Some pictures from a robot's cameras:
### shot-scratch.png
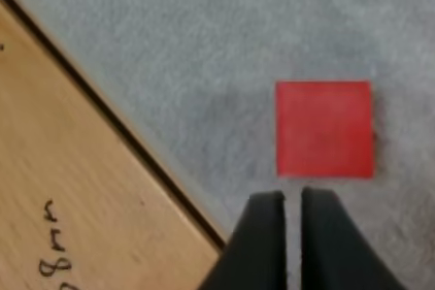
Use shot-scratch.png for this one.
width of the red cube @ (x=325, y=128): 1.5 inches
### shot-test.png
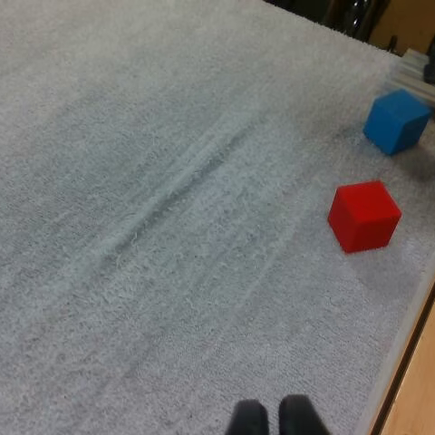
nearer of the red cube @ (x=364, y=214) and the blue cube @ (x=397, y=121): The red cube
